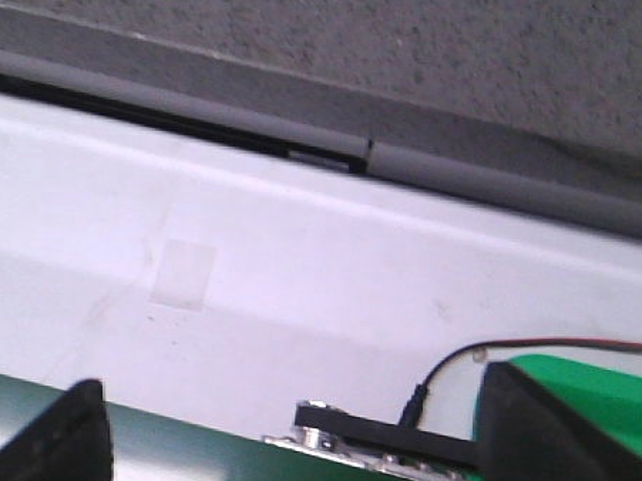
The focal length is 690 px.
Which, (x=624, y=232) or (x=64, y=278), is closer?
(x=64, y=278)

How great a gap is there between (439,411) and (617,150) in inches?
6.07

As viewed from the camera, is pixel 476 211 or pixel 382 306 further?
pixel 476 211

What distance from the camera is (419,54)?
0.34 metres

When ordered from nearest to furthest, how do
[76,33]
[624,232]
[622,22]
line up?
1. [76,33]
2. [622,22]
3. [624,232]

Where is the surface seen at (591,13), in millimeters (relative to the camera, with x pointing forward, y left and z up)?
(363, -138, 116)

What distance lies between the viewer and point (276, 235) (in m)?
0.40

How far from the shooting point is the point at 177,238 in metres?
0.39

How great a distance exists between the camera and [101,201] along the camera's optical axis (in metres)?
0.39

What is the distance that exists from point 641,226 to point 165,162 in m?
0.27

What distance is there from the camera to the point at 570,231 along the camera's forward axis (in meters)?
0.41

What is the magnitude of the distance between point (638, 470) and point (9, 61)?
36.7cm

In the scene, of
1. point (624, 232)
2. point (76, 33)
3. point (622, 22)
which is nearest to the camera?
point (76, 33)

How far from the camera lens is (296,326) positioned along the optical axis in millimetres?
374

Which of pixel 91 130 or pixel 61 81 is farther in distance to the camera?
pixel 91 130

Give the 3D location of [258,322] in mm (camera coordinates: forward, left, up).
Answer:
(373, 34, -44)

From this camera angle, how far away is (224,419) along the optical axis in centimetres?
34.7

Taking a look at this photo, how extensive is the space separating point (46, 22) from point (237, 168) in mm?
130

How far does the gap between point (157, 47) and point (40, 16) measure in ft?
0.19

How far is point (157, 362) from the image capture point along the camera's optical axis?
1.162 feet

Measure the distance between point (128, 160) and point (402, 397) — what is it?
8.14 inches

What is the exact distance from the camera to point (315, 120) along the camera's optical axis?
0.36 m

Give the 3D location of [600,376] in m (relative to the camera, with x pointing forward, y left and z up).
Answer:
(0.351, -0.137, -0.067)
